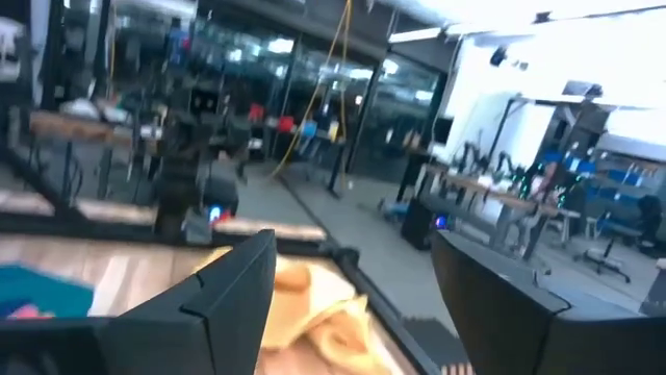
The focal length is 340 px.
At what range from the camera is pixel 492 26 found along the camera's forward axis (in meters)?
3.77

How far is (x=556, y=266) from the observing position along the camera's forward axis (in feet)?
14.16

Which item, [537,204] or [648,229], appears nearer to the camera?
[537,204]

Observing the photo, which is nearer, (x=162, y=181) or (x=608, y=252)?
(x=162, y=181)

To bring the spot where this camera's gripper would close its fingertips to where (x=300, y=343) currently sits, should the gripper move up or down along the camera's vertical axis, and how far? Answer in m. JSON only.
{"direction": "down", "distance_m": 0.215}

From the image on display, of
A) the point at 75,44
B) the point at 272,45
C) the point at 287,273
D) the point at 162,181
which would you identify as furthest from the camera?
the point at 272,45

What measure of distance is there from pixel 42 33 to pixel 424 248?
11.738ft

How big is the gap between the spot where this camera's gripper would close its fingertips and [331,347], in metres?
0.44

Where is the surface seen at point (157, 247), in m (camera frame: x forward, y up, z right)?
(0.648, -0.118, -0.334)

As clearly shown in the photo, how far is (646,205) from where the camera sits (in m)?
4.77

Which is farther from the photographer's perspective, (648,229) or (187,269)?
(648,229)

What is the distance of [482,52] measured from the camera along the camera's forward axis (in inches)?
187.97

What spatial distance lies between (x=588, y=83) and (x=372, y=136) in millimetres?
2873

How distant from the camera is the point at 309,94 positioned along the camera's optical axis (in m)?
4.90

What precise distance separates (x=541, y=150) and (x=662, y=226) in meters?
2.23

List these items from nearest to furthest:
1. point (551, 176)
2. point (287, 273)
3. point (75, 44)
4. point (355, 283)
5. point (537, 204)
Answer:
1. point (287, 273)
2. point (355, 283)
3. point (75, 44)
4. point (537, 204)
5. point (551, 176)

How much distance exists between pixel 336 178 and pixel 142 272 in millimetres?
4863

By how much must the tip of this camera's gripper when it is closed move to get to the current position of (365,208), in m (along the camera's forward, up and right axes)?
(4.585, -0.295, 0.467)

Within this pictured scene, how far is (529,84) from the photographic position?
14.598 ft

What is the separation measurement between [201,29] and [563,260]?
579.7 centimetres

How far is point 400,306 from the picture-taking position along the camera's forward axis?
7.966 ft

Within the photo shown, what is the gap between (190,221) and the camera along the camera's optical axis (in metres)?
0.69

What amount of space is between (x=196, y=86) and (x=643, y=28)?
4887 mm

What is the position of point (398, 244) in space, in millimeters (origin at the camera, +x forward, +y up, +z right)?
(3661, -627, 722)

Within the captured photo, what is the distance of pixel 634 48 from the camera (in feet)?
12.31

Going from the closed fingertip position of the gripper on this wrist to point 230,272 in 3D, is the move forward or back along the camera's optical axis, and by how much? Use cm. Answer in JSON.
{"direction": "back", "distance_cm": 3.5}

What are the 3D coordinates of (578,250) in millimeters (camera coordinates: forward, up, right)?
(5199, -998, 3831)
